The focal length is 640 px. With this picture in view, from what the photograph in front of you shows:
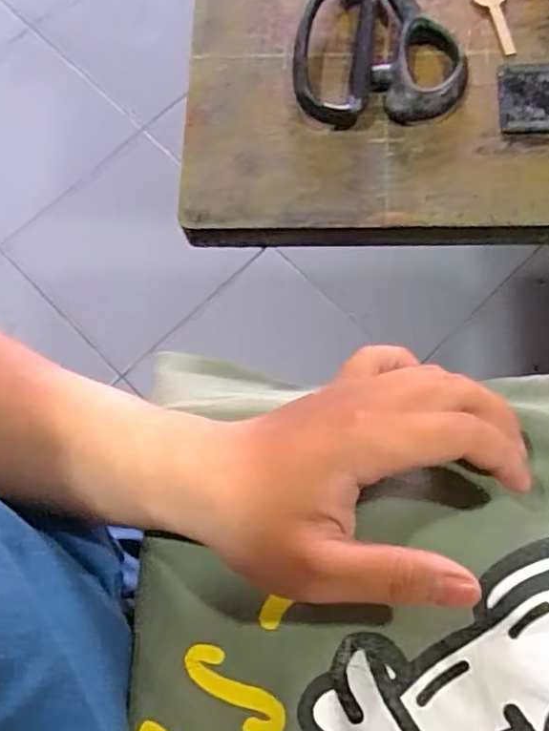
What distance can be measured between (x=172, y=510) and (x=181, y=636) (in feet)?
0.20

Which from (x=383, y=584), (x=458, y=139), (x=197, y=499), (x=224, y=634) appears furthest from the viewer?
(x=458, y=139)

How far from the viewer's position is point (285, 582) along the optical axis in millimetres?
205

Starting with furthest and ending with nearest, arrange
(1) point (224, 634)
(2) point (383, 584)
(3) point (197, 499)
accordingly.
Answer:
(1) point (224, 634) → (3) point (197, 499) → (2) point (383, 584)

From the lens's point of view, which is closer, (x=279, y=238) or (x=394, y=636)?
(x=394, y=636)

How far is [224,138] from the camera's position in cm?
33.0

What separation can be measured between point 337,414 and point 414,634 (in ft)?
0.31

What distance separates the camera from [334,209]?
1.022 feet

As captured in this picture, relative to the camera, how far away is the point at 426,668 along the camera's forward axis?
0.766ft

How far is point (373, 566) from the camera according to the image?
0.20 meters

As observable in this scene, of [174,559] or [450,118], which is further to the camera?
[450,118]

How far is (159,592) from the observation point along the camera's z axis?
0.848 ft

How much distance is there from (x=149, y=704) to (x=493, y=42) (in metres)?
0.35

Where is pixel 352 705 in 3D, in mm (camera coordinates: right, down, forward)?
(31, 130, 232)

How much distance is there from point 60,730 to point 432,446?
0.474 feet

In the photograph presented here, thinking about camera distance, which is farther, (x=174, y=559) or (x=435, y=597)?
(x=174, y=559)

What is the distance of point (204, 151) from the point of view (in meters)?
0.33

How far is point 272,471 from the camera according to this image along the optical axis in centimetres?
21.4

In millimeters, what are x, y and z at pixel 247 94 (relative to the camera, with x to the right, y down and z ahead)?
(-9, -133, 340)

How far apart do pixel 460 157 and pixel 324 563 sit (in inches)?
8.36

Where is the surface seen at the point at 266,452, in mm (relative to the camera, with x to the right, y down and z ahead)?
(-1, 31, 218)

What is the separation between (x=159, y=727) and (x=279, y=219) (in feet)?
0.73

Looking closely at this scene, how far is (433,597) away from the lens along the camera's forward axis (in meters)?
0.20
